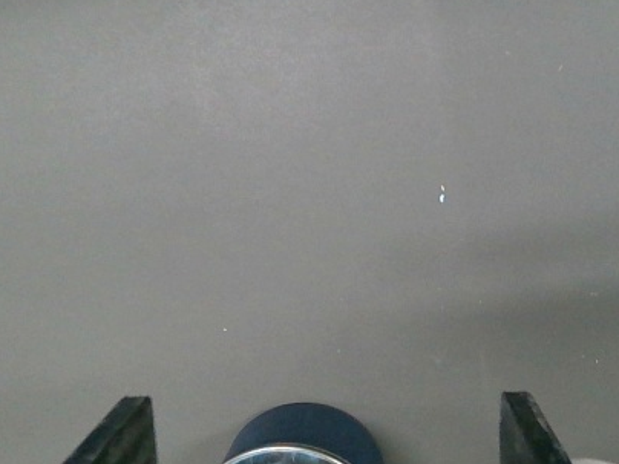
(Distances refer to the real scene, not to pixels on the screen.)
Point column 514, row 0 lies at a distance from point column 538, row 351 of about 12.3 inches.
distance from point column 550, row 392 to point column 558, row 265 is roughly 4.8 inches
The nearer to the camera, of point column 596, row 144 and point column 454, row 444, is point column 596, row 144.
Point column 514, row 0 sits 18.8 inches from the camera.
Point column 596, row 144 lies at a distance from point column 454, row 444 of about 12.2 inches.
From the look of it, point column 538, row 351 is 21.1 inches from the camera.
